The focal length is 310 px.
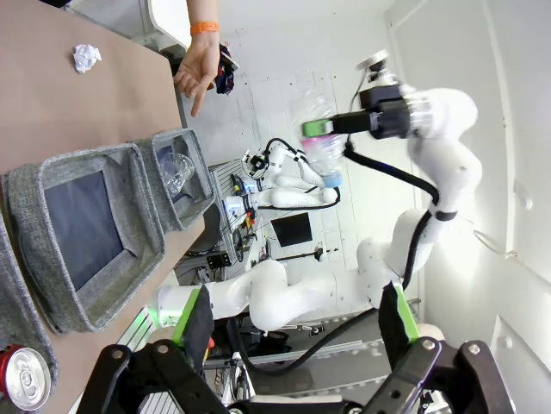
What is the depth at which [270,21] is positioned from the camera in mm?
2972

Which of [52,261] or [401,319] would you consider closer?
[401,319]

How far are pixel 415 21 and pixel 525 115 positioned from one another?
1.55 metres

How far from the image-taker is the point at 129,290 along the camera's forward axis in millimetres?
434

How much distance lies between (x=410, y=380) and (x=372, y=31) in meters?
3.68

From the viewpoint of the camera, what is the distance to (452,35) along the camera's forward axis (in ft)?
6.18

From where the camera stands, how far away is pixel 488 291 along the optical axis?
6.889 feet

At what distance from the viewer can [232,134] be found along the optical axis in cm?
339.4

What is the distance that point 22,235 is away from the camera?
0.912ft

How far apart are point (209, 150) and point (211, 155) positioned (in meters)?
0.06

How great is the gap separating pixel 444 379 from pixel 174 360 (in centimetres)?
9.5

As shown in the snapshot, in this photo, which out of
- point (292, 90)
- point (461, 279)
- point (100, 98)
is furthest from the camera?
point (292, 90)

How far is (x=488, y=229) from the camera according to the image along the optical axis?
203.1 cm

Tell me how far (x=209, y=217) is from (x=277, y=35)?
8.011 ft

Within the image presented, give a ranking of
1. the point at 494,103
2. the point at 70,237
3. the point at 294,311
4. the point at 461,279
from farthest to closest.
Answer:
the point at 461,279 → the point at 494,103 → the point at 294,311 → the point at 70,237

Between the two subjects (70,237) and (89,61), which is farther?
(89,61)

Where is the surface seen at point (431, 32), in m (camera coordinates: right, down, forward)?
(1.330, -1.550, 2.158)

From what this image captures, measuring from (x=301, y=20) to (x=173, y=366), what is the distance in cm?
362.6

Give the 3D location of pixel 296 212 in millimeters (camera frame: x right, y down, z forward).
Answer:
(173, 4, 2866)

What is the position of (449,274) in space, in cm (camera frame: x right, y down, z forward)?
(174.1, 63.2, 279.8)

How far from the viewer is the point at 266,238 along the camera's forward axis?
2.91m

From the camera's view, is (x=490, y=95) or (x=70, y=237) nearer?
(x=70, y=237)

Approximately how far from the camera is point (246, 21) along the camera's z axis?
115.14 inches
